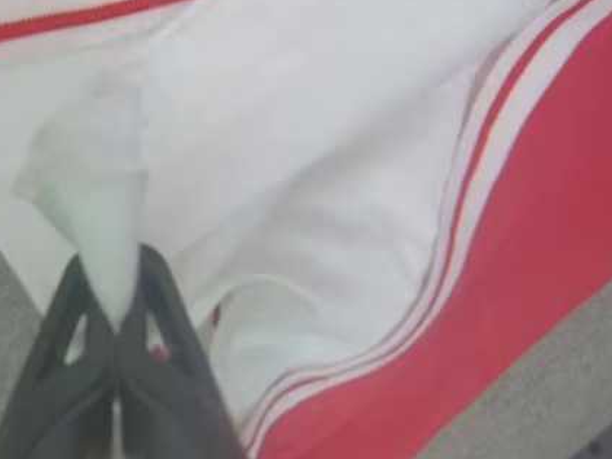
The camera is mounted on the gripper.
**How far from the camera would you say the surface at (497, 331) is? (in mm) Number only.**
216

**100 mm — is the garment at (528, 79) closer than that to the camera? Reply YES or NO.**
NO

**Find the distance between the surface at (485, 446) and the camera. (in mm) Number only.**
232

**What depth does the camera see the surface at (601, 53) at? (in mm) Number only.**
213

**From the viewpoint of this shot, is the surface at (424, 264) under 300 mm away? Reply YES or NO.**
YES

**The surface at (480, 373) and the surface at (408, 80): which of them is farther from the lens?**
surface at (480, 373)

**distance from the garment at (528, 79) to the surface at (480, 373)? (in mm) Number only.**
82

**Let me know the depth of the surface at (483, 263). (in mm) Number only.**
207

